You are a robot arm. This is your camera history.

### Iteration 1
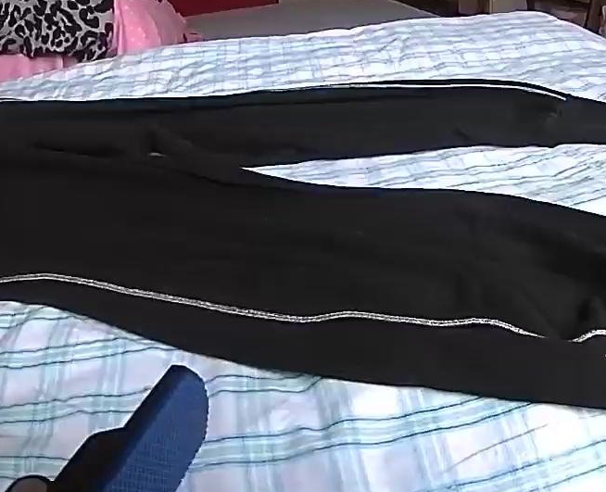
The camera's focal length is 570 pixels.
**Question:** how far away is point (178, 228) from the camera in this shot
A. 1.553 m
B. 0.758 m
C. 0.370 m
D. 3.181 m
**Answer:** C

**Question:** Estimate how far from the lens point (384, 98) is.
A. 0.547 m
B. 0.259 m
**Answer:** A

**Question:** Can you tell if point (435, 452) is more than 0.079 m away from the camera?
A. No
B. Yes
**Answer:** B


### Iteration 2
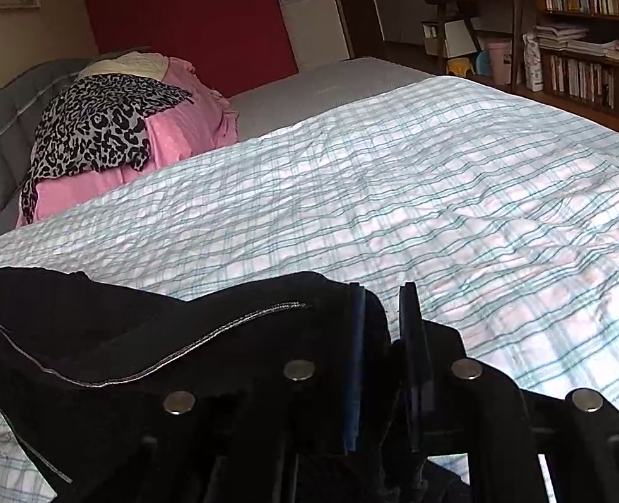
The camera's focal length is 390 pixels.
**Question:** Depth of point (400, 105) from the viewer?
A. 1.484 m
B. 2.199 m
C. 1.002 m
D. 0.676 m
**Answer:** D

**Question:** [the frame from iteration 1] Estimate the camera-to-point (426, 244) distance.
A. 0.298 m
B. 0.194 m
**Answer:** A

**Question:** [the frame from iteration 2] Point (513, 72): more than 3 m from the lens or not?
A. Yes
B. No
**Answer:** B

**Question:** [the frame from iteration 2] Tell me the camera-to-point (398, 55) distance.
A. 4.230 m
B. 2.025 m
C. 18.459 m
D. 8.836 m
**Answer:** A

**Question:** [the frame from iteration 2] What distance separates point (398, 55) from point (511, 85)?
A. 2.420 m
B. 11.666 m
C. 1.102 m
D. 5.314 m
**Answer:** A

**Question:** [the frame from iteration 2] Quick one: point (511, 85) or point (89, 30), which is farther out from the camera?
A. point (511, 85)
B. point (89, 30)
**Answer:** B

